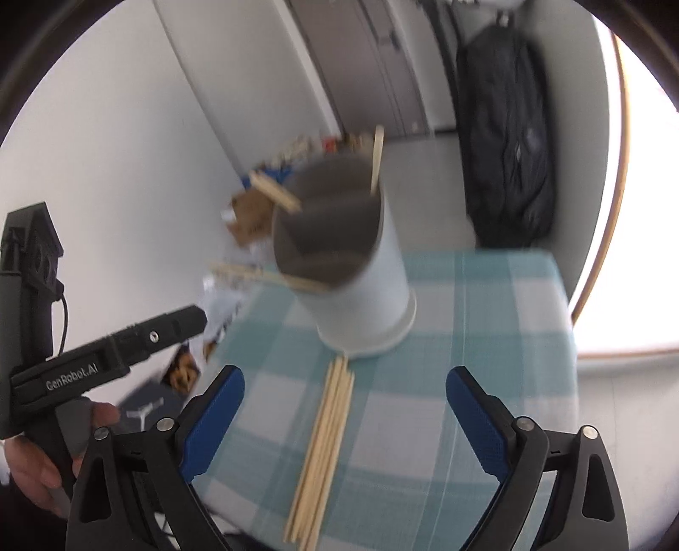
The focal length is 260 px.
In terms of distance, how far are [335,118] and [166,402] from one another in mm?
2572

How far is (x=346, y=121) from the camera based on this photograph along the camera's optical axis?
2152mm

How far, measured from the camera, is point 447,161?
1511 millimetres

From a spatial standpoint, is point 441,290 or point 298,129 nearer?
point 441,290

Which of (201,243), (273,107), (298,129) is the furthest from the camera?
(298,129)

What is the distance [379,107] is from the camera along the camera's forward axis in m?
1.95

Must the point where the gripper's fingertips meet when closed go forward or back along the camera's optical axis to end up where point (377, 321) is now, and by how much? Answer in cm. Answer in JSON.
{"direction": "forward", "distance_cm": 10.7}

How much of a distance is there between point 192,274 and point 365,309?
107.8 centimetres

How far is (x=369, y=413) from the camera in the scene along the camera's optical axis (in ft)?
0.74

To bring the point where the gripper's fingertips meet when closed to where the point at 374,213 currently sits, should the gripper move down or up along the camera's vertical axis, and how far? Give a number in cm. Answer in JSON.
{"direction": "up", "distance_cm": 10.3}

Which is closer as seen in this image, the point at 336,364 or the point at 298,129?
the point at 336,364

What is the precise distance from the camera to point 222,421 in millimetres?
79

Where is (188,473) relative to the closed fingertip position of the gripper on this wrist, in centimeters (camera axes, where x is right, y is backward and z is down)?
(-4.7, 7.8, 1.5)

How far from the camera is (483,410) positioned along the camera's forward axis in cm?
7.3

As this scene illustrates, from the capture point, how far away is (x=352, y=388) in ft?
0.81

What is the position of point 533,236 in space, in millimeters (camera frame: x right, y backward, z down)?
(350, -394, -108)

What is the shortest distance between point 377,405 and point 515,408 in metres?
0.13

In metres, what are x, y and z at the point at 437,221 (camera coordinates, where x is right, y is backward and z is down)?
(0.400, -1.088, -0.326)

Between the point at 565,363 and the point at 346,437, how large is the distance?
0.22 m

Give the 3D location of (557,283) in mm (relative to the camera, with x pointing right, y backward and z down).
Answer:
(253, -241, -13)

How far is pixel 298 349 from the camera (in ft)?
1.00

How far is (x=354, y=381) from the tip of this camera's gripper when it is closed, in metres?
0.13

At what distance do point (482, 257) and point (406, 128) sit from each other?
7.644 ft

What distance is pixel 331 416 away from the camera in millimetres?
229

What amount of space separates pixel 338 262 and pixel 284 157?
138.7cm

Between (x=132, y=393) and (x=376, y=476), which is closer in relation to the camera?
(x=376, y=476)

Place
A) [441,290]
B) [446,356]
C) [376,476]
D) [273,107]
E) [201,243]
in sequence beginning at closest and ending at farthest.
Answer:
1. [376,476]
2. [446,356]
3. [441,290]
4. [201,243]
5. [273,107]
